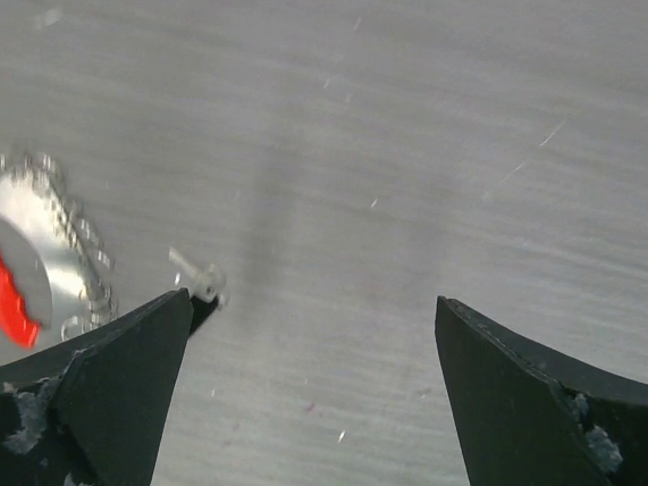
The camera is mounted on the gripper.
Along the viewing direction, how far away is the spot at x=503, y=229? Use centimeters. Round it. It's roughly 38 centimeters from the lens.
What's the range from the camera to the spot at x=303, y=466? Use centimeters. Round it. Looks like 36 centimeters.
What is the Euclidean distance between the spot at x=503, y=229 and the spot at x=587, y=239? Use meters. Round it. About 0.08 meters apart.
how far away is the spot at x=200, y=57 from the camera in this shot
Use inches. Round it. 15 inches or so.
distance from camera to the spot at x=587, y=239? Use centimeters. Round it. The spot at x=587, y=239 sits about 38 centimeters away.
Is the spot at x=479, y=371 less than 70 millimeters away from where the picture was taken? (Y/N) N
